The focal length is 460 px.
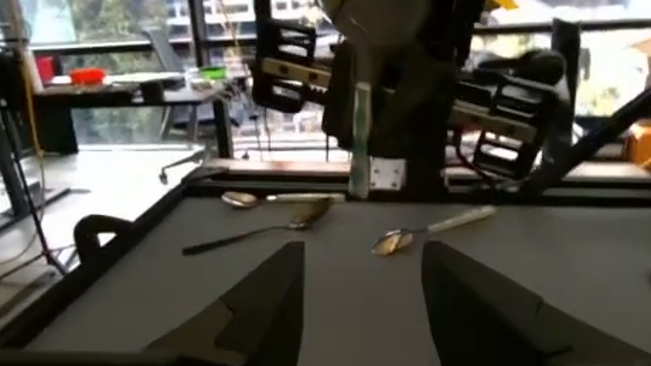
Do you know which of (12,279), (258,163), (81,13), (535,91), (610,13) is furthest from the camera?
(81,13)

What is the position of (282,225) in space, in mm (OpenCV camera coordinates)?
(-57, 56, 605)

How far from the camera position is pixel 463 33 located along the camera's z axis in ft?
0.872

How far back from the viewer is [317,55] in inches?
11.49

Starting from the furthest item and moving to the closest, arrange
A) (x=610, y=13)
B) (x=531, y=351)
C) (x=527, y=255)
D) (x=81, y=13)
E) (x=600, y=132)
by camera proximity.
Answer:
(x=81, y=13) > (x=610, y=13) > (x=600, y=132) > (x=527, y=255) > (x=531, y=351)

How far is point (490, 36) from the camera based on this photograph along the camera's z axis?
9.648 ft

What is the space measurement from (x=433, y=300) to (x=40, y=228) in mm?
2724

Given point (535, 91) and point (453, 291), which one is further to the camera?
point (535, 91)

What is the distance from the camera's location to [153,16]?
10.560 feet

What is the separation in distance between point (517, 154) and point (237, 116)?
8.594 ft

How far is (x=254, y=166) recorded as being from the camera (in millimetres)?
808

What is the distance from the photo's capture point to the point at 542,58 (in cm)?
100.2

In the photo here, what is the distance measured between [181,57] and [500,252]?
3.205 metres

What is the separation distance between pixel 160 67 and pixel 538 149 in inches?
115.36

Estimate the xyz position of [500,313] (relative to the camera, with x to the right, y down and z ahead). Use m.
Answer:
(0.027, 0.020, 0.070)

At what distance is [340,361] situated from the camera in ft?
1.236

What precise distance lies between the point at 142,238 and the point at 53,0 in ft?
11.340

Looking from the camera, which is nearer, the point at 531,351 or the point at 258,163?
the point at 531,351

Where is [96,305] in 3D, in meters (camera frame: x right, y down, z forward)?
(-0.230, 0.124, 0.457)

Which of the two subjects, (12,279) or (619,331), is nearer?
(619,331)

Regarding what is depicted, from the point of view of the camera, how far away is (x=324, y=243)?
0.552m

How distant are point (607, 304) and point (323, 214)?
34.0 centimetres

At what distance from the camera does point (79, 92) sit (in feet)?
6.683
